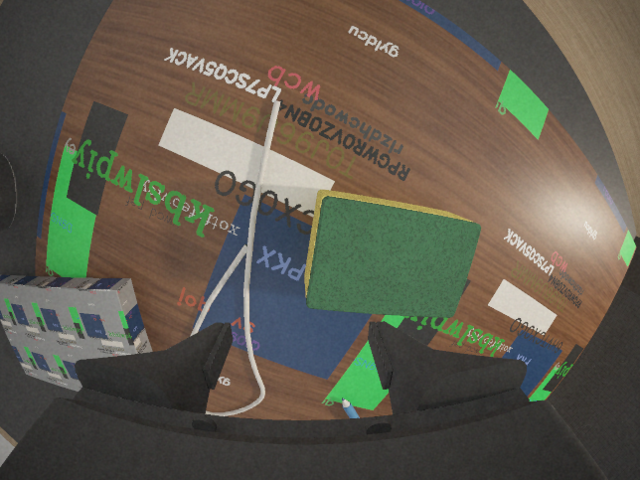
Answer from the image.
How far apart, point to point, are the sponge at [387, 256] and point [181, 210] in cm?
12.9 centimetres
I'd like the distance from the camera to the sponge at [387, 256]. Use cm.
14.5 centimetres
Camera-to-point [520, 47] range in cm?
15.2 centimetres
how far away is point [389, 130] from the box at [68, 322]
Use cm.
28.0 centimetres
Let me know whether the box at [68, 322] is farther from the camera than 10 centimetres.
yes
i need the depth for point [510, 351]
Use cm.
22.9 centimetres
